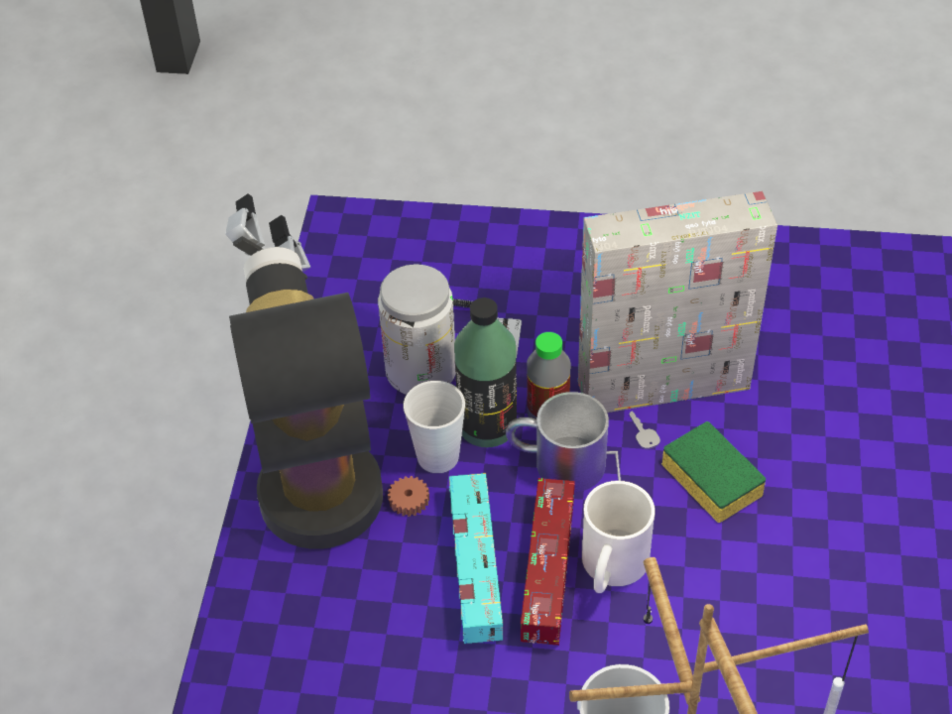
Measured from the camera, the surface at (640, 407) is one hundred eighty-nine centimetres away.
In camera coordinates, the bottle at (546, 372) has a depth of one hundred eighty centimetres.
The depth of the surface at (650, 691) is one hundred thirty-eight centimetres.
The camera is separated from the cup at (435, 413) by one hundred eighty-three centimetres.
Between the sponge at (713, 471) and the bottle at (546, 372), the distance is twenty-two centimetres.
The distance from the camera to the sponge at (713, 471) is one hundred seventy-eight centimetres.
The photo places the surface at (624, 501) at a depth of one hundred seventy-three centimetres.
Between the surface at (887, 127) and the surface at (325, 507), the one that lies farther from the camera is the surface at (887, 127).
